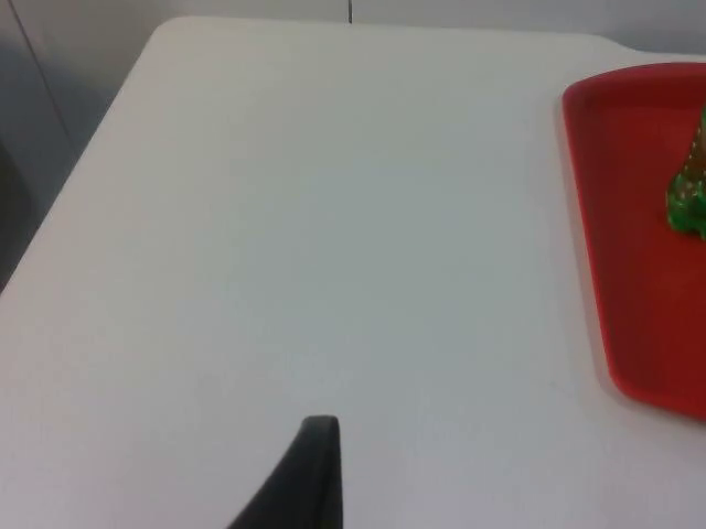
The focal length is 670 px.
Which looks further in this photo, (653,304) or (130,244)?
(130,244)

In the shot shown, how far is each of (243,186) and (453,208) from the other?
0.179 m

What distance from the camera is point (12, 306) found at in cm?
49.5

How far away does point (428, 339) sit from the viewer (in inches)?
18.54

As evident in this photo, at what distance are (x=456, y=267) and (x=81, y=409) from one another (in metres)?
0.280

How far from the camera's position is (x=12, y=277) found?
0.512 metres

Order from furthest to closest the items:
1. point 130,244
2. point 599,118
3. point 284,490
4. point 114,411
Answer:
1. point 599,118
2. point 130,244
3. point 114,411
4. point 284,490

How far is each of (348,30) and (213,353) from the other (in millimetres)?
433

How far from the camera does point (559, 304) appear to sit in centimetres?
49.1

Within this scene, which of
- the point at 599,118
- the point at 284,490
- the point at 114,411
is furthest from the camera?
the point at 599,118

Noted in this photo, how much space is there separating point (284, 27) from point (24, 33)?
12.53 inches

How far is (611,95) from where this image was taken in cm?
64.1

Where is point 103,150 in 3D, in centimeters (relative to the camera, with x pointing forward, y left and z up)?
(61.1, 22.8, 11.4)

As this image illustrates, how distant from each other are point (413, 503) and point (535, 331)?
0.154 metres

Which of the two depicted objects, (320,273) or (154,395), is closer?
(154,395)

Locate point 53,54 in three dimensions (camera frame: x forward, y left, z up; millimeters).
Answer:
(824, 366, 269)

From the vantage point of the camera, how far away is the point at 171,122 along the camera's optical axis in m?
0.637

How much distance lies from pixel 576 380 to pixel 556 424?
0.037 m

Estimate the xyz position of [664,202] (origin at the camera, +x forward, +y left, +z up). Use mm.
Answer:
(562, -253, 62)

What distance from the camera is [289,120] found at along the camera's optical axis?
2.091 feet

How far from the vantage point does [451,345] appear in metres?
0.468

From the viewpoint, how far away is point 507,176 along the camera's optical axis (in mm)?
583

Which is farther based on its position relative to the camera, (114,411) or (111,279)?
(111,279)
